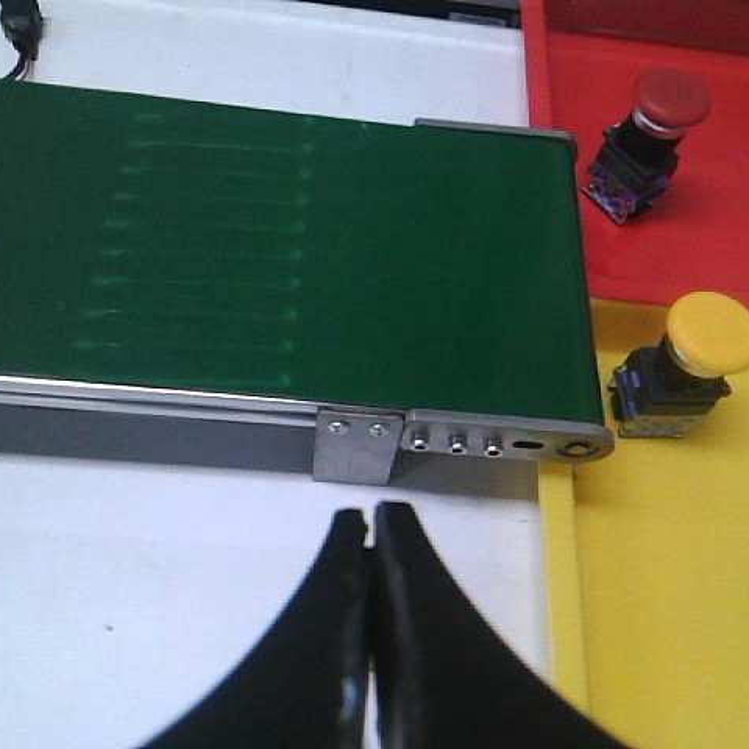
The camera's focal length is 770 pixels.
1. On screen, relative to the yellow tray near (723,631), is the dark red-capped button near (674,100) up or down?
up
2. Which way does the dark red-capped button near (674,100) have to go in the picture to reach the yellow button near (715,334)? Up or down?
down
3. Is the dark red-capped button near (674,100) small enough across to fit between gripper fingers set to 2 cm? Yes or no?
no
4. Horizontally speaking, does the yellow button near (715,334) need to move left or right to be in the middle of the image?
left
